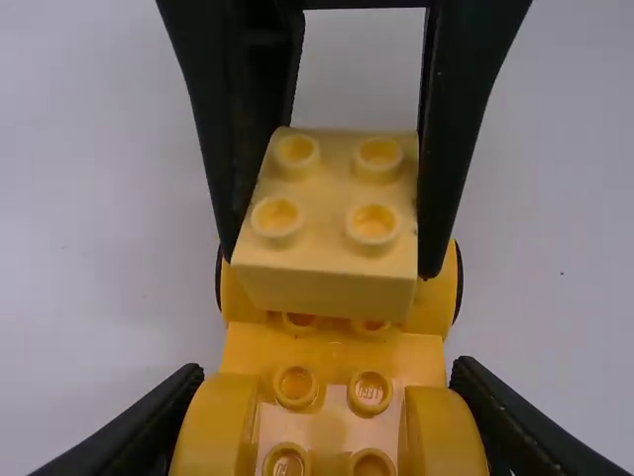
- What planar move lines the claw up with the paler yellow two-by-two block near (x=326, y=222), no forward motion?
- 0.0 cm to the left, 4.4 cm up
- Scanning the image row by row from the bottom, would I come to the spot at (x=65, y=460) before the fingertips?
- yes
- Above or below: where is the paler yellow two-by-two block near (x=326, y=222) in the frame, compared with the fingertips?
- above
